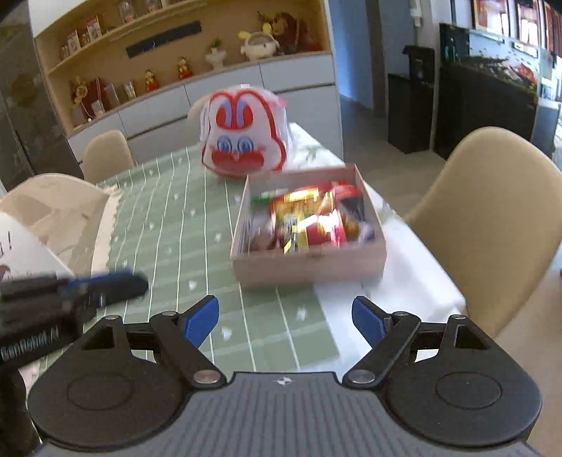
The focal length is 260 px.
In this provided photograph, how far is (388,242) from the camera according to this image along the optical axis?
0.375 m

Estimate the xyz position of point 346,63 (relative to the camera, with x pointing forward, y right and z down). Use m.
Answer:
(2.864, 0.819, -2.310)

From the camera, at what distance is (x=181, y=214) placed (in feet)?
1.731

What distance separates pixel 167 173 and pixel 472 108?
82.14 inches

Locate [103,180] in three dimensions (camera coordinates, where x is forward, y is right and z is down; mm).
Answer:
(1065, -911, -288)

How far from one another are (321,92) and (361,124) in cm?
156.9

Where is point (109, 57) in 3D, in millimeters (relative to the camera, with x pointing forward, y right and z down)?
(1085, -1122, -1146)

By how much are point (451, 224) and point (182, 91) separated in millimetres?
1390

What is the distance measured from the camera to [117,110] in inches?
45.27

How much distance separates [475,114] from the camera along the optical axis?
4.708ft

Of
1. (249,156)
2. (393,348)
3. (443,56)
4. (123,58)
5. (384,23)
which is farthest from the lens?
(384,23)

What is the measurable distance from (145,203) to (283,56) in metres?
1.152

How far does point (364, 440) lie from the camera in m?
0.036

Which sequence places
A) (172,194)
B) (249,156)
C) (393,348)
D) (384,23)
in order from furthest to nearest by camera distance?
(384,23)
(172,194)
(249,156)
(393,348)

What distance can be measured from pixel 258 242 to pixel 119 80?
5.448 ft

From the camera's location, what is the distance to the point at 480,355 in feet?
0.175

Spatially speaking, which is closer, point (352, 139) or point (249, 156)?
point (249, 156)

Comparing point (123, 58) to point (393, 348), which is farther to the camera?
point (123, 58)

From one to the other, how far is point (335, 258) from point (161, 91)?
4.564 ft

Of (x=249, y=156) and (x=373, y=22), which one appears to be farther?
(x=373, y=22)

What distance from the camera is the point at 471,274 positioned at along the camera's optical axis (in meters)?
0.544

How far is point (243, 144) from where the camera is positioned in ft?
1.685

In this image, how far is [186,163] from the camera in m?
0.712
